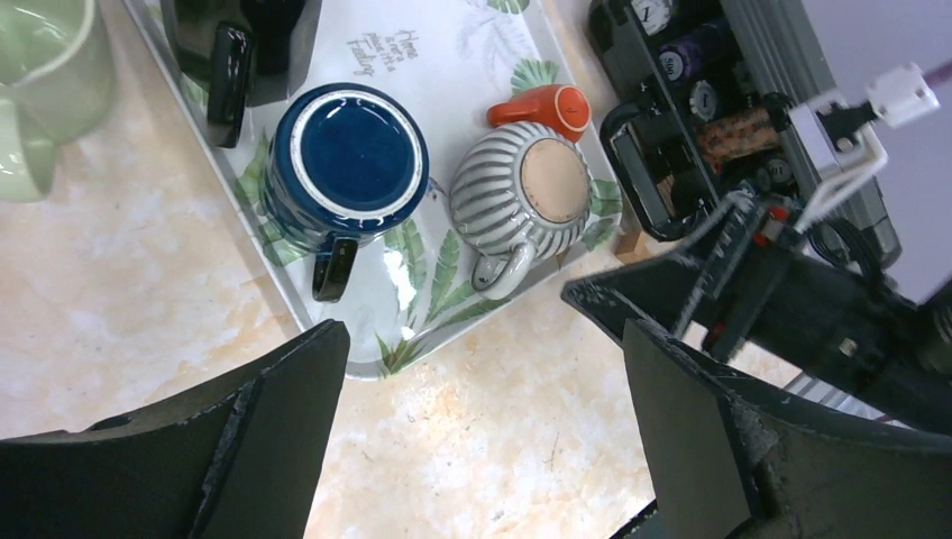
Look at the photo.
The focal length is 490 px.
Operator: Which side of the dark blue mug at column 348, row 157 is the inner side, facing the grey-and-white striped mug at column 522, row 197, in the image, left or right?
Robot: right
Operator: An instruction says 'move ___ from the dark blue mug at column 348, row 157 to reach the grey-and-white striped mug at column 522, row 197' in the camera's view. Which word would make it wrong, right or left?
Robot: left
